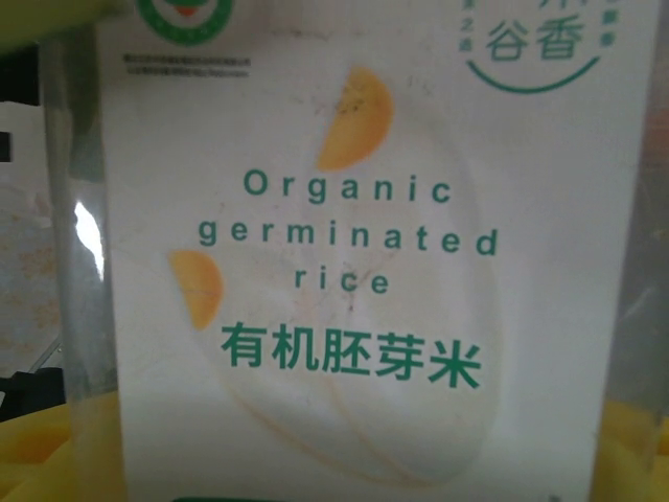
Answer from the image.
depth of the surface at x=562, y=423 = 5.3 cm
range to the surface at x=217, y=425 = 5.7 cm
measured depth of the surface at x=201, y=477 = 6.0 cm
